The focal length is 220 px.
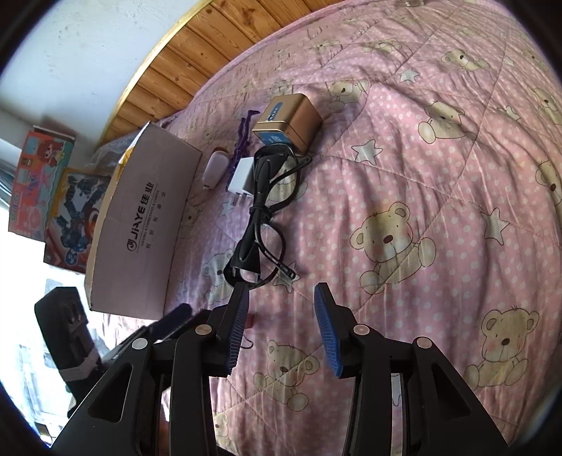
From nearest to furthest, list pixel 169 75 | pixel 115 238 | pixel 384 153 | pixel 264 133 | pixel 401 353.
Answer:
pixel 401 353 < pixel 384 153 < pixel 264 133 < pixel 115 238 < pixel 169 75

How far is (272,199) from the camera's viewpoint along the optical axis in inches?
8.98

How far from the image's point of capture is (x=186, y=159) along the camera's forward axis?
345mm

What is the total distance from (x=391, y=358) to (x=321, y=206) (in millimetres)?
143

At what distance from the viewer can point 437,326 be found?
10.2 centimetres

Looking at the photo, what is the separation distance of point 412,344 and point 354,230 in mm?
108

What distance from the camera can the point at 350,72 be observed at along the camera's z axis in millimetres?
215

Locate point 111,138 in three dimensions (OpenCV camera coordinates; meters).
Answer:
(-0.743, -0.424, 0.687)

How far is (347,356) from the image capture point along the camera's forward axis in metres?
0.07

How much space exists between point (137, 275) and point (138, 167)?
0.16 metres

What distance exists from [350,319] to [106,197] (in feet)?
1.81

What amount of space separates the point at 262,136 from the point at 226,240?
12.5 centimetres

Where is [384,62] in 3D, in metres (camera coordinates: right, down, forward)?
(0.134, -0.216, 0.187)

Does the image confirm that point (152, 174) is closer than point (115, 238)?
No

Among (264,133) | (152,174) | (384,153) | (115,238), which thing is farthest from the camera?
(152,174)

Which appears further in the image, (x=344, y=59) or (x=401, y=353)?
(x=344, y=59)

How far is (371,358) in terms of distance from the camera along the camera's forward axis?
2.42 inches

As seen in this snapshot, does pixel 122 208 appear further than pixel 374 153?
Yes

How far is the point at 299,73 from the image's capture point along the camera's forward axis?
280mm

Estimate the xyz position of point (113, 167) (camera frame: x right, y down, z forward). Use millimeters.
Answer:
(-751, -299, 748)

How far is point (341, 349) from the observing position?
71mm

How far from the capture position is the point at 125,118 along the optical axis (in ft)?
2.01

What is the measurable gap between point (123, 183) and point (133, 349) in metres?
0.28
